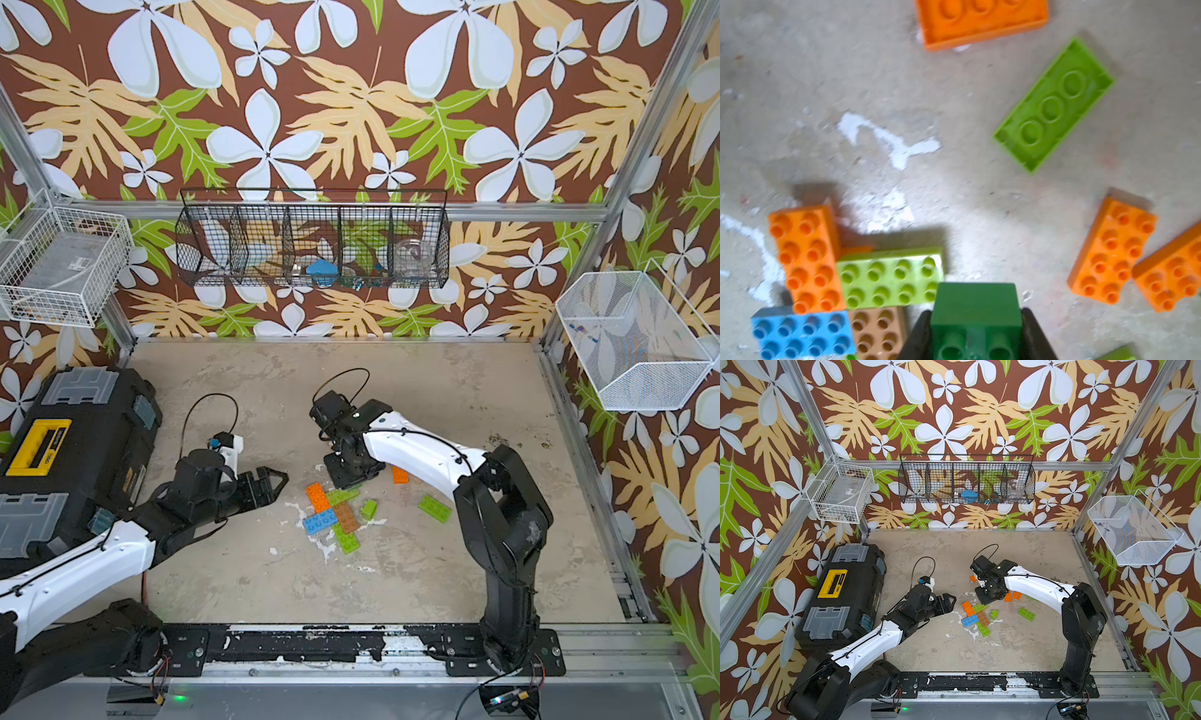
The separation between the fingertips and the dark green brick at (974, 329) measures 14 millimeters.
